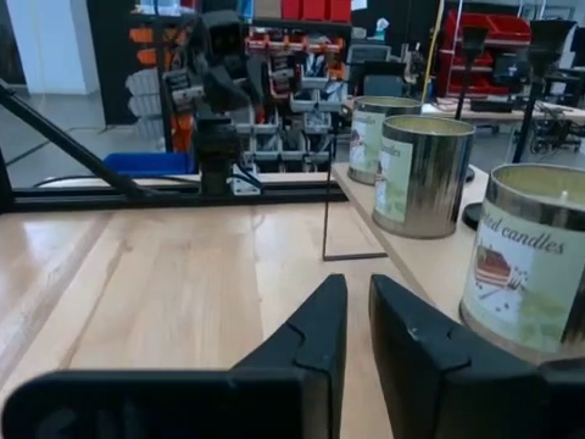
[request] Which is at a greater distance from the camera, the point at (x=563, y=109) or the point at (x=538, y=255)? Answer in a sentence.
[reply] The point at (x=563, y=109) is the farther one.
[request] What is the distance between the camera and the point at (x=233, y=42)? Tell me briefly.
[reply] 21 inches.
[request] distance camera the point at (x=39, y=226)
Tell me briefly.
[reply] Roughly 27 inches.
